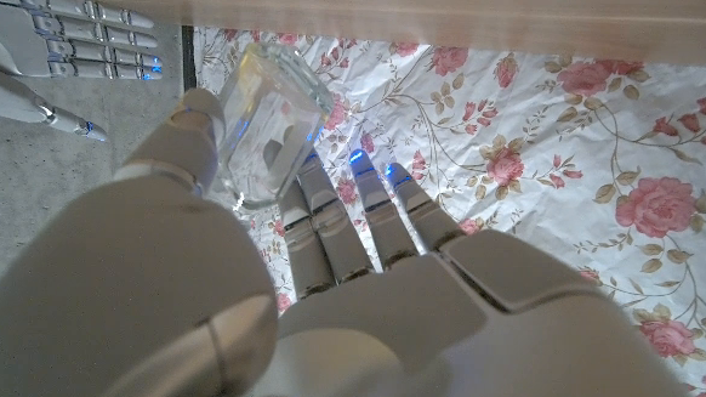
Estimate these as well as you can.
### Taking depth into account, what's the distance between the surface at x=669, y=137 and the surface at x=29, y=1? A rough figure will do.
78 centimeters.

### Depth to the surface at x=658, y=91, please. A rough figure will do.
39 centimeters.

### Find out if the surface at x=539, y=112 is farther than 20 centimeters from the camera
Yes.

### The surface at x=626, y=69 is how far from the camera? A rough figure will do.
40 centimeters.

